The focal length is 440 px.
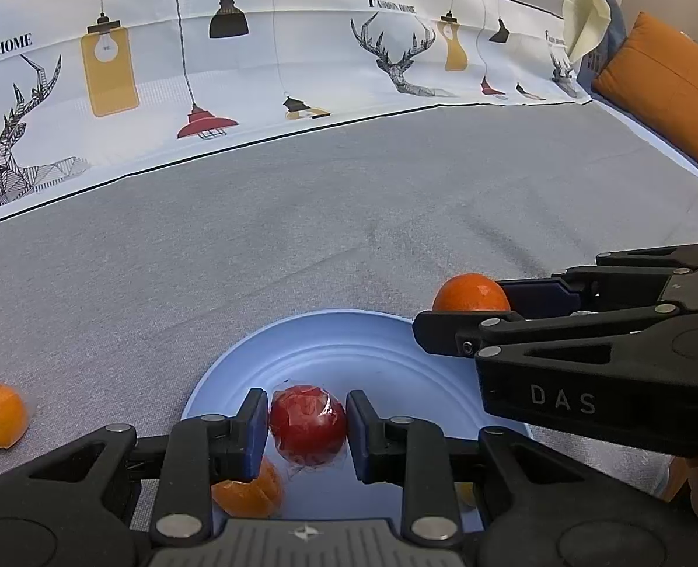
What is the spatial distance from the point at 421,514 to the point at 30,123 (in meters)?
0.553

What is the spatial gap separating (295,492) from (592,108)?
3.969 feet

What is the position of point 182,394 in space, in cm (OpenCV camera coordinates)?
(-10.2, 6.9, 24.9)

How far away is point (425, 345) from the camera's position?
0.187 m

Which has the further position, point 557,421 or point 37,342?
point 37,342

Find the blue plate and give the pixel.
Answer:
(323, 337)

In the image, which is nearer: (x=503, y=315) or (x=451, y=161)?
(x=503, y=315)

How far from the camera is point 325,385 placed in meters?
0.267

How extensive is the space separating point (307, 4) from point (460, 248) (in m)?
0.441

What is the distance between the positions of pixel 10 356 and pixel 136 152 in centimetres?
29.5

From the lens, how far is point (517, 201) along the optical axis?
49.1 centimetres

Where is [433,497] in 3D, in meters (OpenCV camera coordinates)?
(0.016, 0.037, 0.069)

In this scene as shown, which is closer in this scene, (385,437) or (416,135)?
(385,437)

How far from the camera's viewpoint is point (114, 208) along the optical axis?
1.206ft

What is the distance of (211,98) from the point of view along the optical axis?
52.2 cm

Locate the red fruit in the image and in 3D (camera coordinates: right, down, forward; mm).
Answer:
[308, 422], at (-12, 43, 131)

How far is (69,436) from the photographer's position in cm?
20.9

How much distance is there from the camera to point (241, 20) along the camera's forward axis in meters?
0.509

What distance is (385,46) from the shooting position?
2.183ft
